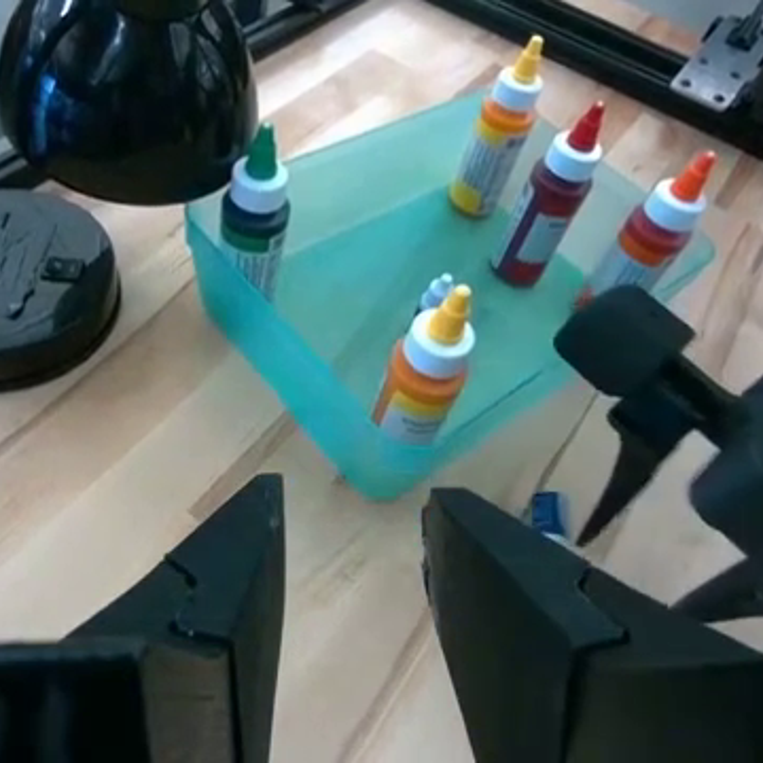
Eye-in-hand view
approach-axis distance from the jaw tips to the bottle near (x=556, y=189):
30.3cm.
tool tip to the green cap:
25.1cm.
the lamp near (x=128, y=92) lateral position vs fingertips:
Left 8.4cm.
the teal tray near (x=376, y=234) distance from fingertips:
36.7cm.
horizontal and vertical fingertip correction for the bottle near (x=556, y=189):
Right 13.2cm; up 2.9cm.
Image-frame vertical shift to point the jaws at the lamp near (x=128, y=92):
Up.
